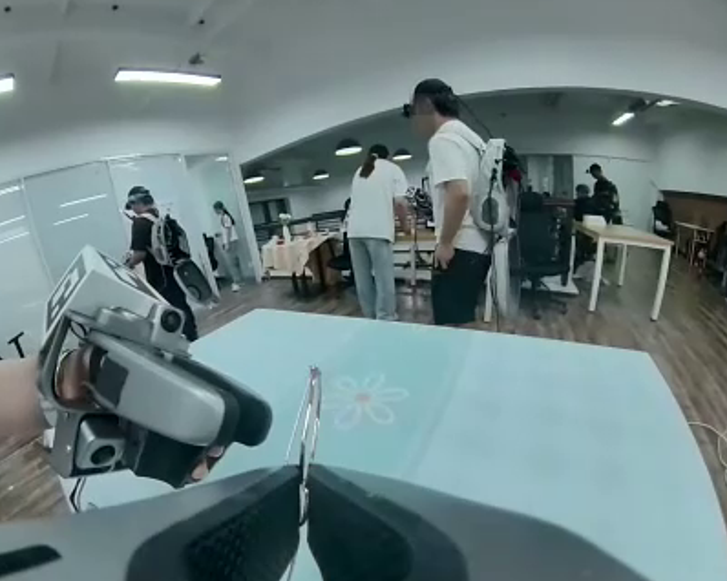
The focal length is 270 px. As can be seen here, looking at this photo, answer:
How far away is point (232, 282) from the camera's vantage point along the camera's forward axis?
4184mm

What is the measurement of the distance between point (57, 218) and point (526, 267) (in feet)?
16.561

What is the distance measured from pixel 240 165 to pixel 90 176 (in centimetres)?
239.9

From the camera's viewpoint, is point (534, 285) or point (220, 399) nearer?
point (220, 399)

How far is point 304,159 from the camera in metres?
5.100

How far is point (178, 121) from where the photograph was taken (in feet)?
10.754

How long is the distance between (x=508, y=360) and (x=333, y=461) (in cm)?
40.6

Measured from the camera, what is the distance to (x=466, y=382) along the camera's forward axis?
48.9 cm

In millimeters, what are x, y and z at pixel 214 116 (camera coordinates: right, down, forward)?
(-2244, -2938, 3765)

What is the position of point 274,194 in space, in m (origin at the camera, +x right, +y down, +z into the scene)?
(-1.660, -1.915, 5.133)

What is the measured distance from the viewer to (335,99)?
322.2 centimetres

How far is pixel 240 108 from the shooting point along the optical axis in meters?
3.862

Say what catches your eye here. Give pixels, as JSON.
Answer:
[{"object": "glasses", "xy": [302, 417]}]

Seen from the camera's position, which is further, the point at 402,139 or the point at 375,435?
the point at 402,139

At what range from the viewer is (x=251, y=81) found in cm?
350.9

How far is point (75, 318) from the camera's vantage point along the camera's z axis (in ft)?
0.353

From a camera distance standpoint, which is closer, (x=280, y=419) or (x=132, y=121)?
(x=280, y=419)

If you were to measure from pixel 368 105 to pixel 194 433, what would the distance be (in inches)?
148.75
